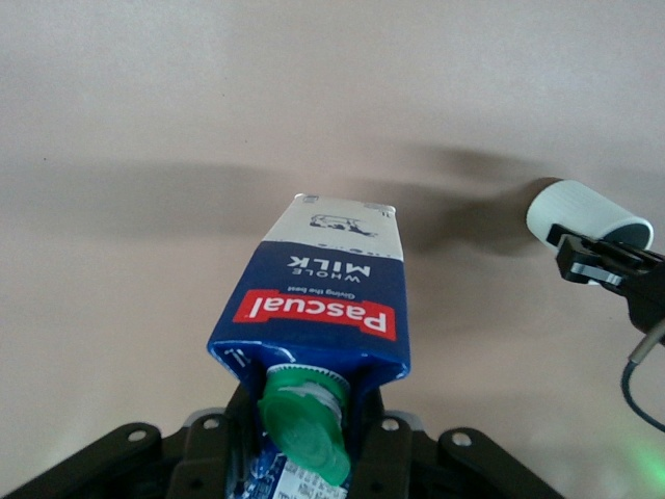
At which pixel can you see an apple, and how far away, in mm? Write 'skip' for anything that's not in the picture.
skip
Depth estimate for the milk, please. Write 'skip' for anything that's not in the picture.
About 150 mm
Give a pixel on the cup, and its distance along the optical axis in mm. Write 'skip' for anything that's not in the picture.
(x=586, y=212), 394 mm
